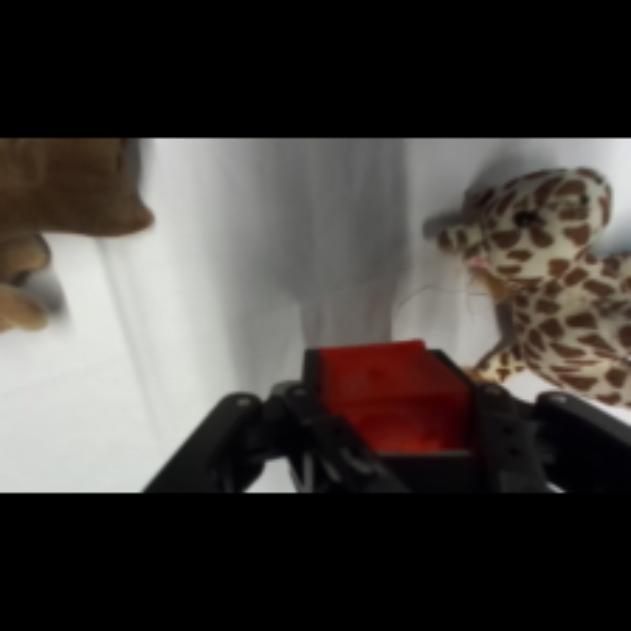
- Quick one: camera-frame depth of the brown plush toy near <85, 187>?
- 164 millimeters
